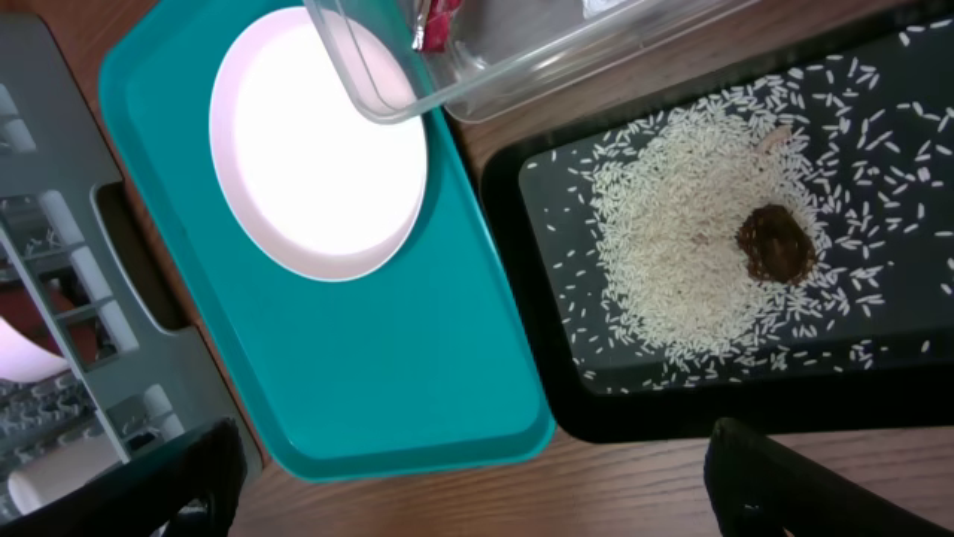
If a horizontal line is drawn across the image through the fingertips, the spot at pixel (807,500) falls below it.
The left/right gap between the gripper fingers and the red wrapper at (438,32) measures 2 centimeters to the left.
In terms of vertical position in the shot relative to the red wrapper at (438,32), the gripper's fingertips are further down.
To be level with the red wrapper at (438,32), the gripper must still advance 21 centimeters.
